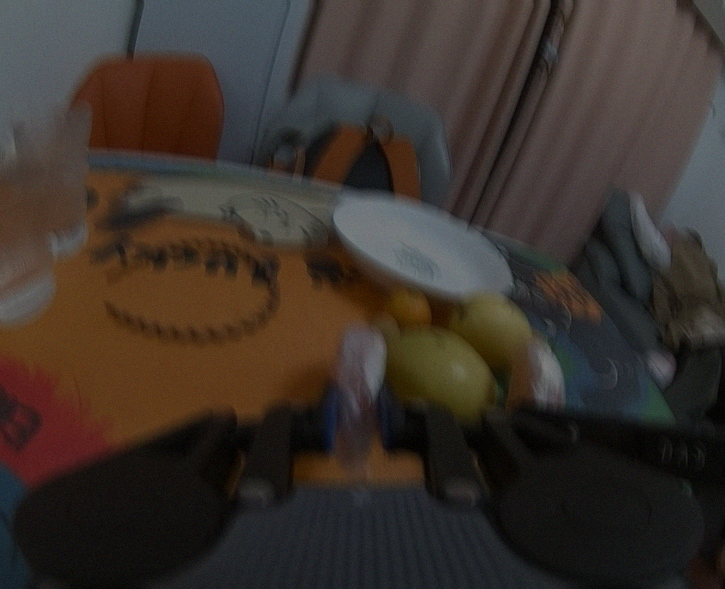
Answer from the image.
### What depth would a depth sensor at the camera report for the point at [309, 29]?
45.2 inches.

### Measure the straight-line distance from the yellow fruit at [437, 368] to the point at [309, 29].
59.7 inches.

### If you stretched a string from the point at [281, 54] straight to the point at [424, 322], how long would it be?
39.1 inches.

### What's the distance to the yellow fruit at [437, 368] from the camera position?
7.9 inches.

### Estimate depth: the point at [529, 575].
1.4 inches.

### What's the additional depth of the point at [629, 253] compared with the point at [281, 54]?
31.3 inches.

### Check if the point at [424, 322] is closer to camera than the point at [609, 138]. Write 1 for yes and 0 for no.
1

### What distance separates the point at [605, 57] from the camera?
45.9 inches.

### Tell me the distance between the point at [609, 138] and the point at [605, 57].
19.0 inches.

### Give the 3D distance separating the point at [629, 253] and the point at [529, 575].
89.9 inches.

